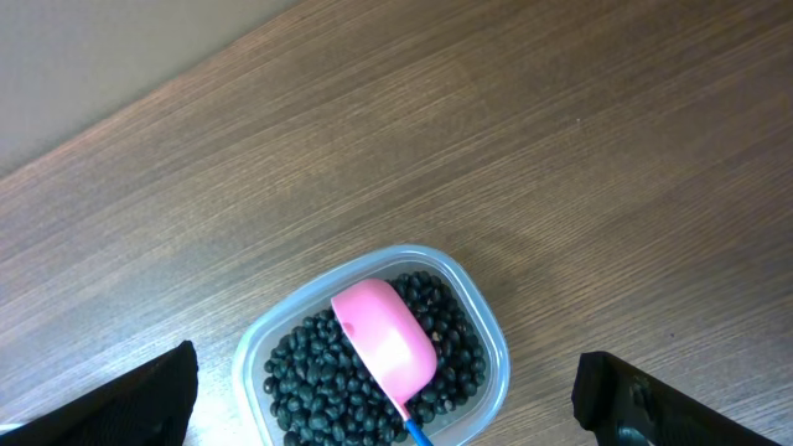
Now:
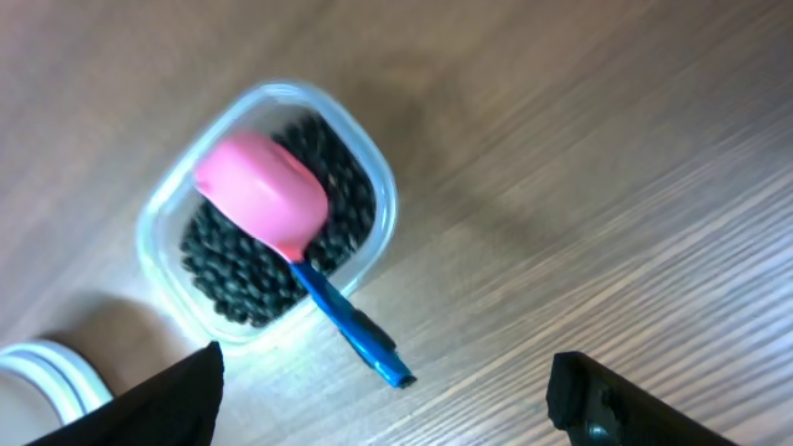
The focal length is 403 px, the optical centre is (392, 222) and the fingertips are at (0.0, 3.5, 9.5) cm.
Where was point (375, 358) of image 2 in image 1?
out of view
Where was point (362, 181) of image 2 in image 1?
[467, 346]
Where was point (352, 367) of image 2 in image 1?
out of view
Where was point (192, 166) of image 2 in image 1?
[316, 295]
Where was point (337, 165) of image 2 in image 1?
[443, 324]
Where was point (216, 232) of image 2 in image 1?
[312, 361]
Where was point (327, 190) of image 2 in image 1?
[435, 349]
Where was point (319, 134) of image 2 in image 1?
[433, 292]
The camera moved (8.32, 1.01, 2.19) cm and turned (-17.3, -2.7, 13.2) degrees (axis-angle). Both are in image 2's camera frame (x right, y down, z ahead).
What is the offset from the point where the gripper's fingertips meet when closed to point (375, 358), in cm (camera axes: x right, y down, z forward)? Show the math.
Match in image 1: out of view, so can't triangulate
Depth by eye ≈ 17.1 cm
Right of the camera = (x - centre x) * depth / focal length = (375 - 392) * 17.1 / 403 = -0.7 cm
Down from the camera = (y - centre y) * depth / focal length = (358 - 222) * 17.1 / 403 = 5.8 cm
From the fingertips = (right, down, depth) - fingertips = (-0.7, 5.8, 17.1) - (0.0, 3.5, 9.5) = (-0.7, 2.3, 7.6) cm
Between the fingers? no
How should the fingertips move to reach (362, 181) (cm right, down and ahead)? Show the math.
Match in image 1: (467, 346)
Lens distortion: small
With the camera's turn undone = (467, 346) rotated by (17.3, 2.7, -13.2) degrees = (495, 201)
Shift in x = 495 - 362 = 133 px
Pixels from centre = 495 - 392 = 103 px
Depth = (focal length * move right - pixels from centre * move ahead) / shift = (403 * 8.32 - 103 * 2.19) / 133 = (3352.96 - 225.57) / 133 = 3127.39 / 133 = 23.5 cm
Right of the camera = (x - centre x) * depth / focal length = (362 - 392) * 23.5 / 403 = -1.7 cm
Down from the camera = (y - centre y) * depth / focal length = (181 - 222) * 23.5 / 403 = -2.4 cm
From the fingertips = (right, down, depth) - fingertips = (-1.7, -2.4, 23.5) - (0.0, 3.5, 9.5) = (-1.7, -5.9, 14.0) cm
Between the fingers? no
